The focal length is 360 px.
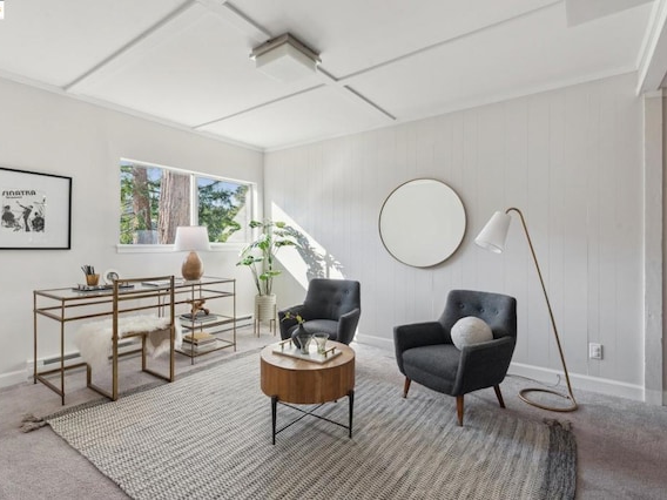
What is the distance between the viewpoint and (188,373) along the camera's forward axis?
321cm

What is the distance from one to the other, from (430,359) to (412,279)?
1.48m

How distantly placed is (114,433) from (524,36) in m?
3.68

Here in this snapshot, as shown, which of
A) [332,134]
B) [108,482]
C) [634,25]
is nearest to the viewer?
[108,482]

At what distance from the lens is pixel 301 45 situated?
2484 mm

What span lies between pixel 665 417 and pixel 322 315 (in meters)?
2.78

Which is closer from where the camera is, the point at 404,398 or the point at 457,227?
the point at 404,398

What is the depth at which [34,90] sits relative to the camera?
3.00 meters

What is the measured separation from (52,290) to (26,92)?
1692mm

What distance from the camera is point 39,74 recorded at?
2.88 meters

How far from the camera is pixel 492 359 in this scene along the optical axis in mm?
2425

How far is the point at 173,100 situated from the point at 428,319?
133 inches

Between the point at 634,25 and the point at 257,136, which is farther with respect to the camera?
the point at 257,136

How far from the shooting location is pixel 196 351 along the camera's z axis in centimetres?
373

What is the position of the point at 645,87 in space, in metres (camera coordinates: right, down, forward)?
(2.33, -1.21, 2.77)

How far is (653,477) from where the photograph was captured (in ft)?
6.30

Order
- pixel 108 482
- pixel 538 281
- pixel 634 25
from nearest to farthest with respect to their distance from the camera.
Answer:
pixel 108 482, pixel 634 25, pixel 538 281

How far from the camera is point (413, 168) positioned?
3.94 m

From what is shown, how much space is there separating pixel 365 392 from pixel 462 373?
2.91 ft

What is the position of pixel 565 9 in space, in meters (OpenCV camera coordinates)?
(1.35, -1.40, 2.15)

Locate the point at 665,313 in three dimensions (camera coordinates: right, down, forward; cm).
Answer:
(250, 48, 281)

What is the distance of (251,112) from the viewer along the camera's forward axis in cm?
377

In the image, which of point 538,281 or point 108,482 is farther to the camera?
point 538,281
